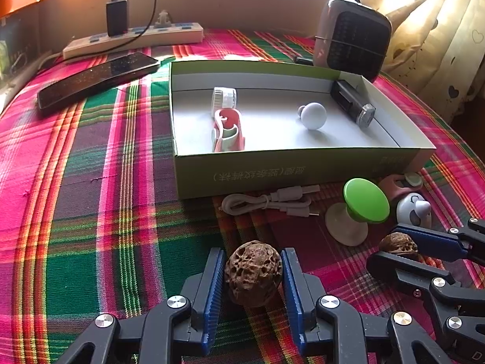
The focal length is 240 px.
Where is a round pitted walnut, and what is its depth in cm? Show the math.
Position in the image: (252, 273)
Opposite edges: (253, 240), (253, 308)
Span in the image = 308 - 240 = 68 px
Actual span ~ 3.1 cm
Depth = focal length * actual span / span in the image = 240 * 3.1 / 68 = 10.9 cm
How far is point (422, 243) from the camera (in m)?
0.132
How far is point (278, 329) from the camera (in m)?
0.109
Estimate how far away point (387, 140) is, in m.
0.240
